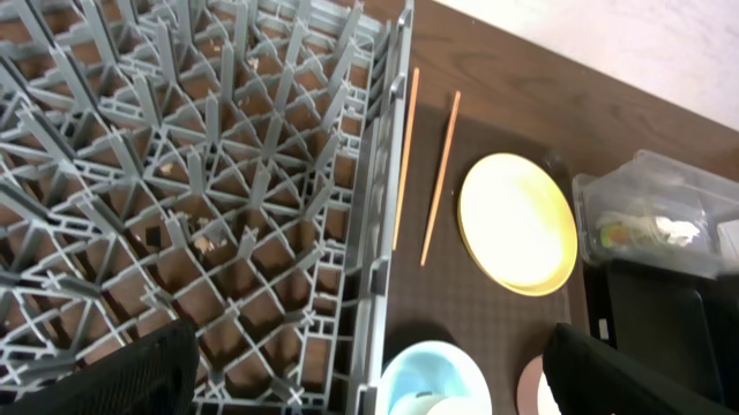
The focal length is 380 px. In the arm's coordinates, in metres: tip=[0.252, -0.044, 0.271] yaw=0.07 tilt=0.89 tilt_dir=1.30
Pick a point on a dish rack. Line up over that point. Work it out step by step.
Dish rack: pixel (144, 111)
Going straight down, the gripper lands at: (253, 346)
Error right in the picture ~ -0.118 m
Error up in the picture ~ 0.189 m
Picture right, in the arm's axes = (cos(yaw), sin(yaw)) = (cos(0.07), sin(0.07)) = (0.998, 0.070)
Picture up, in the arm's axes = (-sin(yaw), cos(yaw)) = (-0.070, 0.998)
Move = error right * picture right + error up * picture up = -0.118 * (0.998, 0.070) + 0.189 * (-0.070, 0.998) = (-0.131, 0.180) m
Goal = tip + move = (0.252, -0.044) + (-0.131, 0.180) = (0.121, 0.136) m
Distance to move = sqrt((-0.131)**2 + 0.180**2) = 0.223 m
Lined up to begin with (within 0.02 m)? 0.223 >= 0.02, so no
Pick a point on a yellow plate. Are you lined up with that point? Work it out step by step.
Yellow plate: pixel (514, 214)
Going straight down, the gripper lands at: (253, 346)
Error right in the picture ~ 0.311 m
Error up in the picture ~ 0.167 m
Picture right, in the arm's axes = (cos(yaw), sin(yaw)) = (cos(0.07), sin(0.07)) = (0.998, 0.070)
Picture up, in the arm's axes = (-sin(yaw), cos(yaw)) = (-0.070, 0.998)
Move = error right * picture right + error up * picture up = 0.311 * (0.998, 0.070) + 0.167 * (-0.070, 0.998) = (0.299, 0.188) m
Goal = tip + move = (0.252, -0.044) + (0.299, 0.188) = (0.551, 0.144) m
Distance to move = sqrt(0.299**2 + 0.188**2) = 0.353 m
Lined up (within 0.02 m)? 0.353 >= 0.02, so no
